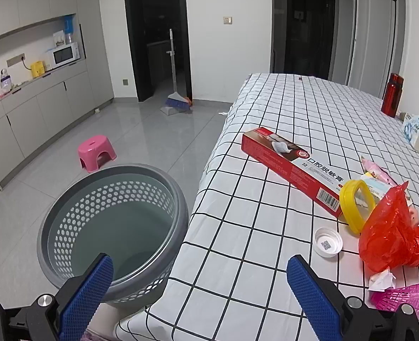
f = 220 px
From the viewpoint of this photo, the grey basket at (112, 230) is 0.45 m away.
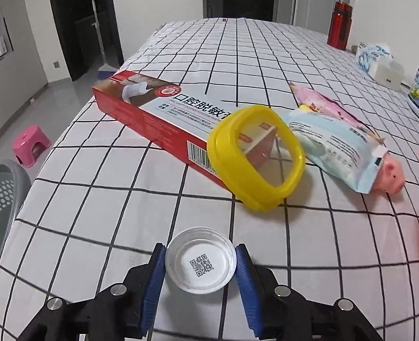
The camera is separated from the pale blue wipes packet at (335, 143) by 0.16 m.
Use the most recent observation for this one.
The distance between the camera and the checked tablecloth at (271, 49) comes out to 0.43 m.
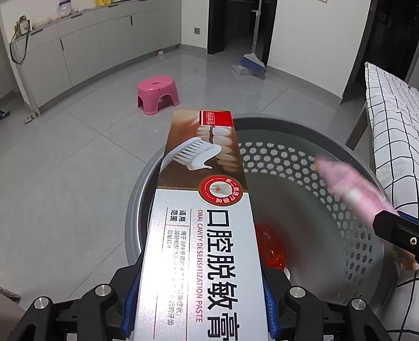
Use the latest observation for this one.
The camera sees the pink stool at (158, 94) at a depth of 1.46 m.
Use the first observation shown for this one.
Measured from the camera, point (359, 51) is 1.60 m away.
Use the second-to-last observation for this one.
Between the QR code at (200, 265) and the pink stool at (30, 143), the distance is 1.72 m.
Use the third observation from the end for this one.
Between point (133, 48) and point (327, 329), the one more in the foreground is point (327, 329).
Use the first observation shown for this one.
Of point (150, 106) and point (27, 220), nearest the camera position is point (27, 220).
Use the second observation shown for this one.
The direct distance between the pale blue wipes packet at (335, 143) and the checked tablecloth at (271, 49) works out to 0.37 m.
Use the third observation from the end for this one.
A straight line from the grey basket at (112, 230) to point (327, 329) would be 0.48 m long.
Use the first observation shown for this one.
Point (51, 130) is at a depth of 2.01 m.
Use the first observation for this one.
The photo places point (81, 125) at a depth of 2.37 m.
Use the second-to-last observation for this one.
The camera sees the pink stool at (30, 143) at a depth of 1.20 m.
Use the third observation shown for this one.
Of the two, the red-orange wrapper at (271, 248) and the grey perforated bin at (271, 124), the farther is the red-orange wrapper.
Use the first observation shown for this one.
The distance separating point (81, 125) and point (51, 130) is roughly 0.43 m.
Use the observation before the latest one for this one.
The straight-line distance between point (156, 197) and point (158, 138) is 0.06 m.
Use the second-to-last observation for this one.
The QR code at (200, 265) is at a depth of 0.12 m.
